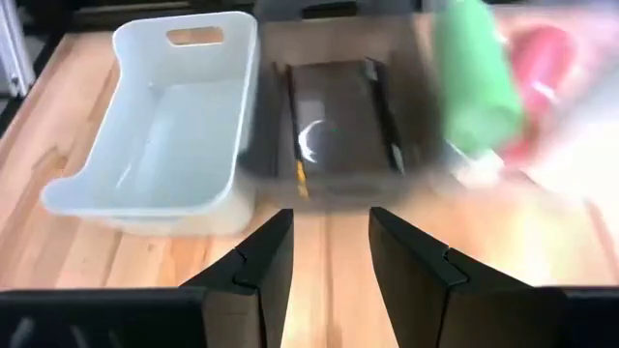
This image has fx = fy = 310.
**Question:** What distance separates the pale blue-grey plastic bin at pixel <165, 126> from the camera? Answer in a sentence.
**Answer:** The camera sees the pale blue-grey plastic bin at pixel <165, 126> at a depth of 33.9 centimetres.

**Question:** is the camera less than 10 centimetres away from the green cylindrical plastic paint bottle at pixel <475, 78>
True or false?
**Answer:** false

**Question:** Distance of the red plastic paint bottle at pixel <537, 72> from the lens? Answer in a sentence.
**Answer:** Measured from the camera, the red plastic paint bottle at pixel <537, 72> is 25.8 centimetres away.

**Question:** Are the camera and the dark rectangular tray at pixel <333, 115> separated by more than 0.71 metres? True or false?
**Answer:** false

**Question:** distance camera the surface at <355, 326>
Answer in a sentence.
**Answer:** The surface at <355, 326> has a depth from the camera of 23.3 centimetres.

